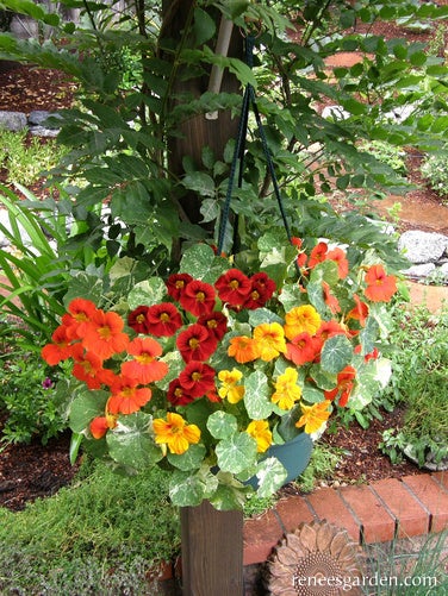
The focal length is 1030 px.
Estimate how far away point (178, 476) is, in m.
1.37
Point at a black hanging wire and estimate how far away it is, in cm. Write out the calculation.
Pixel: (242, 148)
Endpoints: (235, 240), (252, 36)
Span in pixels = √((252 - 235)² + (240 - 36)²) = 205 px
True span ≈ 27.9 cm
Distance from the camera = focal length · true span / span in pixels = 1030 · 27.9 / 205 = 140.2 cm
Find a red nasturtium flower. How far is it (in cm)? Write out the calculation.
Pixel: (105, 334)
Endpoints: (105, 359), (106, 313)
Span in pixels = √((106 - 105)² + (359 - 313)²) = 46 px
True span ≈ 6.0 cm
Distance from the camera = focal length · true span / span in pixels = 1030 · 6.0 / 46 = 134.3 cm
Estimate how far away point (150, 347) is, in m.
1.31
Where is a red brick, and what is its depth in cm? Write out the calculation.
Pixel: (403, 507)
Endpoints: (381, 481), (423, 533)
Span in pixels = √((423 - 381)² + (533 - 481)²) = 67 px
True span ≈ 12.7 cm
Distance from the camera = focal length · true span / span in pixels = 1030 · 12.7 / 67 = 195.2 cm
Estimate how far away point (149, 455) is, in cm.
133.9
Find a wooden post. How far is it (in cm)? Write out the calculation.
Pixel: (211, 551)
Endpoints: (207, 501), (215, 595)
Span in pixels = √((215 - 207)² + (595 - 501)²) = 94 px
True span ≈ 15.3 cm
Distance from the camera = focal length · true span / span in pixels = 1030 · 15.3 / 94 = 167.6 cm
